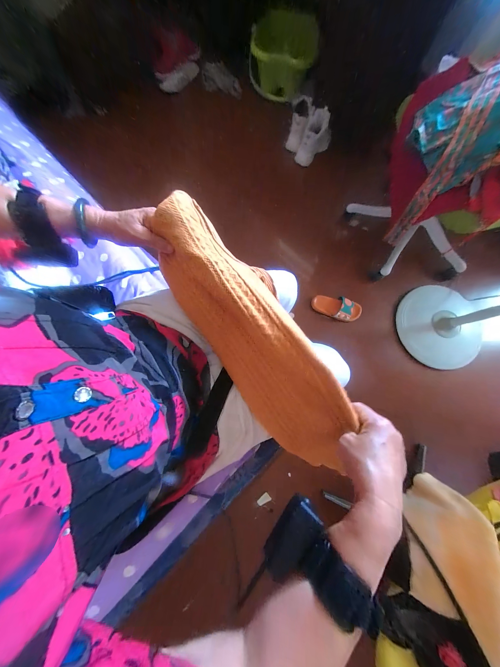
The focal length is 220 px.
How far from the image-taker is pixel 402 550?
0.468 metres

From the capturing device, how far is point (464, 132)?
57.3 cm

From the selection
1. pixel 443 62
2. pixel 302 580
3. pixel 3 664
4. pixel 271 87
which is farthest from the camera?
pixel 271 87

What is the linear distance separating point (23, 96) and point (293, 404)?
1.703m

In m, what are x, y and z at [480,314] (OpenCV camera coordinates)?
(0.880, -0.074, 0.834)

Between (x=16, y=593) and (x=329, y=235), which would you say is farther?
(x=329, y=235)

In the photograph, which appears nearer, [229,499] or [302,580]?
[302,580]

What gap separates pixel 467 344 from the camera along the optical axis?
3.105 feet

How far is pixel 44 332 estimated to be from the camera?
190mm

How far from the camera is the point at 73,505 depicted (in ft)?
0.483

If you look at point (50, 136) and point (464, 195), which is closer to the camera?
point (464, 195)

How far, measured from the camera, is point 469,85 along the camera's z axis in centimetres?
60.7

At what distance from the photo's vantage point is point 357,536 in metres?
0.204

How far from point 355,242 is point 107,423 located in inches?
50.76

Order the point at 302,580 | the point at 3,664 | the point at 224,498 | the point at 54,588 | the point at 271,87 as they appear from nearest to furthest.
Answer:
the point at 3,664 < the point at 54,588 < the point at 302,580 < the point at 224,498 < the point at 271,87

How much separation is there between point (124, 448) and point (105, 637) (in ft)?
0.405

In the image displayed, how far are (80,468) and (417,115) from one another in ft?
3.671

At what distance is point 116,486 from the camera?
0.177m

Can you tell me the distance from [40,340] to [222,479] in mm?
420

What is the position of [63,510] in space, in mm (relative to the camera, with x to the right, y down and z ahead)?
(-119, 113, 140)

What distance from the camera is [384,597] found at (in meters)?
0.423

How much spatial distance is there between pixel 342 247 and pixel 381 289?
12.09 inches

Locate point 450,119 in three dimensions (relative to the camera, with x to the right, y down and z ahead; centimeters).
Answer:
(54.5, -58.3, 59.4)
